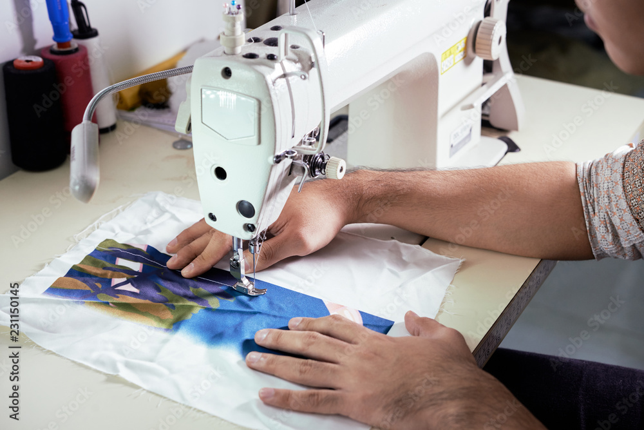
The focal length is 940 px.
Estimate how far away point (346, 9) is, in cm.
91.3
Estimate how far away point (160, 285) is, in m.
0.943
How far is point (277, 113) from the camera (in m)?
0.806
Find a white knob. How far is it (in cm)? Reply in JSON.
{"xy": [490, 39], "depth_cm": 108.2}
